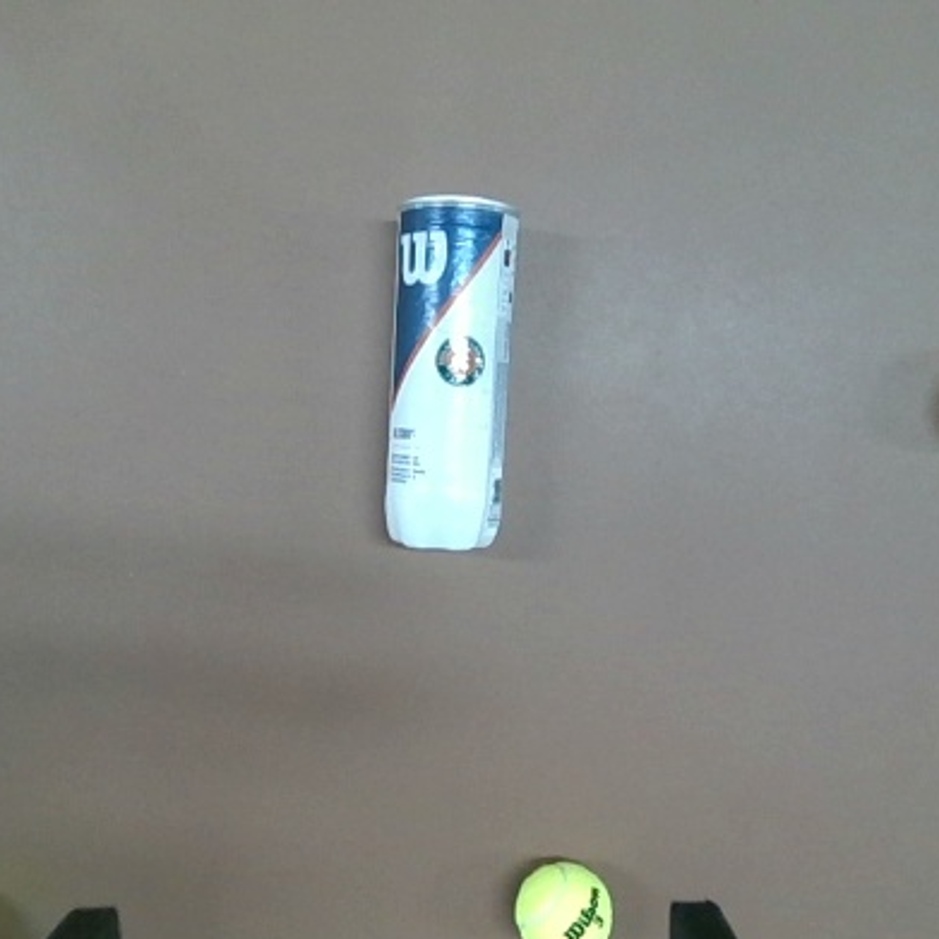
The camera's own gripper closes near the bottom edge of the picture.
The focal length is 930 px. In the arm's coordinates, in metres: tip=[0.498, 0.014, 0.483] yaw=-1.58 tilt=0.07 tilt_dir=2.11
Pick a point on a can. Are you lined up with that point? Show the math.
Can: pixel (455, 373)
Spot straight below the gripper: (477, 559)
Error right in the picture ≈ -0.011 m
Error up in the picture ≈ 0.123 m
Picture right, in the arm's axes = (cos(yaw), sin(yaw)) = (cos(-1.58), sin(-1.58)) = (-0.009, -1.000)
Picture up, in the arm's axes = (-sin(yaw), cos(yaw)) = (1.000, -0.009)
Move = error right * picture right + error up * picture up = -0.011 * (-0.009, -1.000) + 0.123 * (1.000, -0.009) = (0.123, 0.010) m
Target = tip + move = (0.498, 0.014) + (0.123, 0.010) = (0.621, 0.024) m
Distance to move = sqrt(0.123^2 + 0.010^2) = 0.123 m
Lined up (within 0.02 m)? 0.123 >= 0.02, so no
